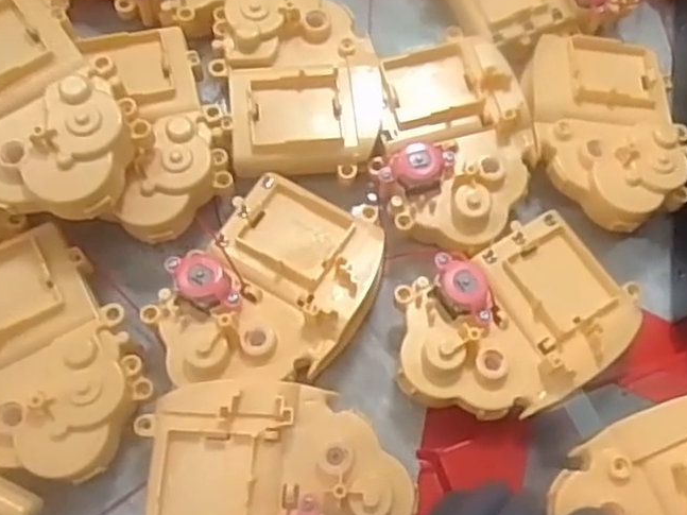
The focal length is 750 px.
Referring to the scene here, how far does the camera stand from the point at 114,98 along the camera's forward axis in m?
0.299

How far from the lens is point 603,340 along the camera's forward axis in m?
0.298

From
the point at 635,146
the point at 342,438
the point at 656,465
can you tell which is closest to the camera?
the point at 656,465

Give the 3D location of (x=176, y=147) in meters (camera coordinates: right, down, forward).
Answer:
(-0.069, -0.046, 0.316)

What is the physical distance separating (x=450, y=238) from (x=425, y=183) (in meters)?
0.026

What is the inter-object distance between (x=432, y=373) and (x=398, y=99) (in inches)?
4.87

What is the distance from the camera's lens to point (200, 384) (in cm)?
29.0

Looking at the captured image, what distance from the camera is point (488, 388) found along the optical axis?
0.297m

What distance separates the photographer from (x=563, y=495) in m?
0.261

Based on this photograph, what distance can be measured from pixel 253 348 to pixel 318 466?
2.00 inches

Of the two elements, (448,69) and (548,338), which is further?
(448,69)

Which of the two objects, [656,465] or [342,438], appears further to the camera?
[342,438]

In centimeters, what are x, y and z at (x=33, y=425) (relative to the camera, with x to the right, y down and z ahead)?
(-11.1, 6.0, 28.1)

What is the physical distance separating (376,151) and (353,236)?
0.145 ft

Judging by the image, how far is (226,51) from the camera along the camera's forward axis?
1.126 ft

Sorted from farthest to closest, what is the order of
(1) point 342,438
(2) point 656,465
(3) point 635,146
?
(3) point 635,146
(1) point 342,438
(2) point 656,465

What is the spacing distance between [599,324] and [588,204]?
0.182 feet

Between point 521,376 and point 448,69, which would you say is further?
point 448,69

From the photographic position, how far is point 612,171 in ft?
1.050

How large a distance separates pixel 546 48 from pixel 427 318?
0.477 feet

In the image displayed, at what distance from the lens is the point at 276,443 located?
287mm

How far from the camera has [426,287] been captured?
1.026 ft

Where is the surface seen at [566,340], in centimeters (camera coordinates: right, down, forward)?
(9.1, 3.4, 30.0)
